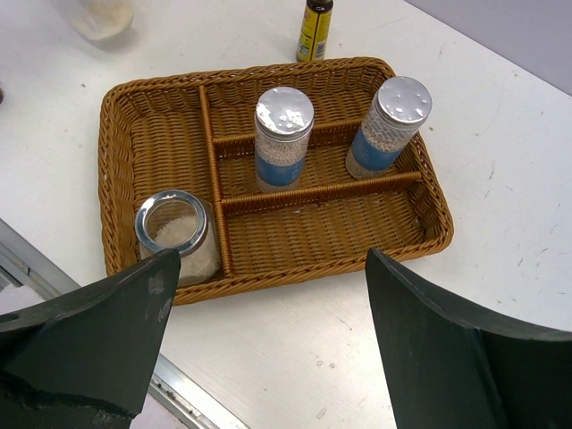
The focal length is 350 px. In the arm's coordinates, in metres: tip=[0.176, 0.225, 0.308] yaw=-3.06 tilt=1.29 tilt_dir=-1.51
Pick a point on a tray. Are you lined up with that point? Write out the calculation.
Tray: at (117, 179)
Where the gripper would land if it went straight down: (265, 328)
Offset right in the image ≈ -0.184 m
Offset up in the image ≈ 0.164 m
Image right, in the arm's axes = (cos(yaw), sin(yaw)) = (cos(-3.06), sin(-3.06)) = (-0.997, -0.082)
Image up, in the arm's axes = (-sin(yaw), cos(yaw)) = (0.082, -0.997)
Move = offset right × image right + offset up × image up = -0.184 × (-0.997, -0.082) + 0.164 × (0.082, -0.997) = (0.197, -0.148) m
Goal = tip + move = (0.176, 0.225) + (0.197, -0.148) = (0.373, 0.077) m
Length of the move = √(0.197² + (-0.148)²) = 0.246 m
Lined up (within 0.02 m)? 0.246 ≥ 0.02, so no
